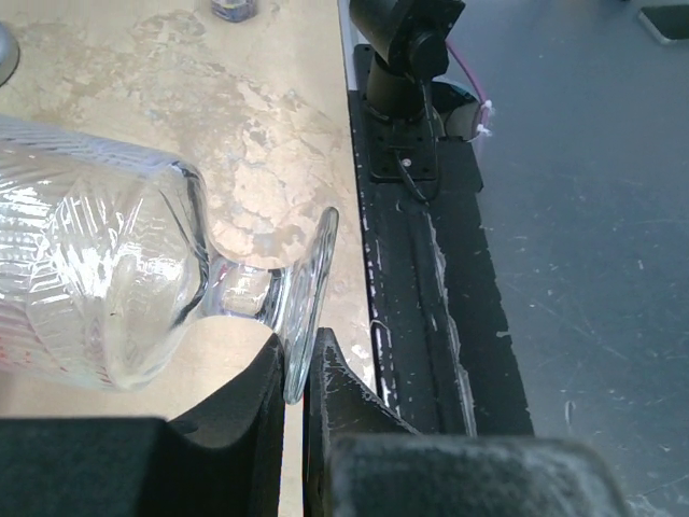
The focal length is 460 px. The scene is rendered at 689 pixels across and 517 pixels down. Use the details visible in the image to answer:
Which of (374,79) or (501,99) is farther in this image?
(501,99)

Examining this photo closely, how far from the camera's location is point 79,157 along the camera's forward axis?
0.348 feet

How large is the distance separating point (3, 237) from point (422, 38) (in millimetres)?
362

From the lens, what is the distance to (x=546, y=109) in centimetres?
52.9

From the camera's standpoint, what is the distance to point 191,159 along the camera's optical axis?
17.43 inches

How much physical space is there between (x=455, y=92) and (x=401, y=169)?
0.141 metres

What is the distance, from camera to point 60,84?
0.472 meters

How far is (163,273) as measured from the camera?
0.109m

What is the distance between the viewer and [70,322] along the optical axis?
9.8 centimetres

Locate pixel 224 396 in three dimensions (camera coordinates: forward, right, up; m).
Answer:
(0.091, -0.024, -0.028)

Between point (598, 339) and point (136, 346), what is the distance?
38.9 centimetres

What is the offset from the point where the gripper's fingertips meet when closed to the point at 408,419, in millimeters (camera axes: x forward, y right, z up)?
(195, 59, -93)

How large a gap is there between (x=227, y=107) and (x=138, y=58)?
0.409ft

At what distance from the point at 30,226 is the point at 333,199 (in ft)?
1.152

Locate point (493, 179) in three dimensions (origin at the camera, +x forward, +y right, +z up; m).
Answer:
(0.467, 0.149, 0.079)

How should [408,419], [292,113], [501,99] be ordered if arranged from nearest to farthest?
[408,419] → [292,113] → [501,99]

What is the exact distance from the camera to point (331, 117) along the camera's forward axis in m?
0.493

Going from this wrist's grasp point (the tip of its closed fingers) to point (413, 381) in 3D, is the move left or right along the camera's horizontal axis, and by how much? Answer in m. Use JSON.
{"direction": "right", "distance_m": 0.065}

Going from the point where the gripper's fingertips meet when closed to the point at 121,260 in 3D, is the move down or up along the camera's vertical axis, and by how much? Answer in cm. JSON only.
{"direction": "up", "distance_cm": 2.6}

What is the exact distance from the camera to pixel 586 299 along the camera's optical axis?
0.409 metres

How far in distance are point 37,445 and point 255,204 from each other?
1.327 ft

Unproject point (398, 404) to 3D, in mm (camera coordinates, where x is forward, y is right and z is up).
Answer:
(348, 41, -110)

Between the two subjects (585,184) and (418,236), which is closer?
(418,236)

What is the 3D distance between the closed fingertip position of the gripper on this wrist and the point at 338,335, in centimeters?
22.8

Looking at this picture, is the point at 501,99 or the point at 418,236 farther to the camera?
the point at 501,99

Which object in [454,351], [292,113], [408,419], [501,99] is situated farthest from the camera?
[501,99]

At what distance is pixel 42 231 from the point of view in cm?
9.6
